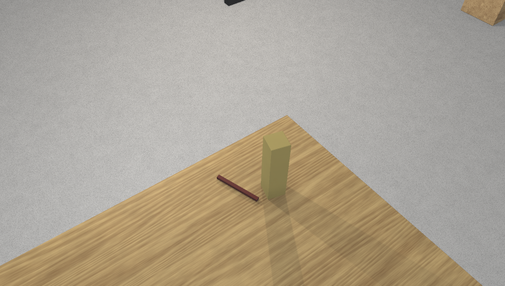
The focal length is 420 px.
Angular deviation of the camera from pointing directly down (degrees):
43
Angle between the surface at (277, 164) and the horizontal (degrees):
90
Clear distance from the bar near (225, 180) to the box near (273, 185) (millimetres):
20
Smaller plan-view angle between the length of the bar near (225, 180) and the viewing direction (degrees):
56
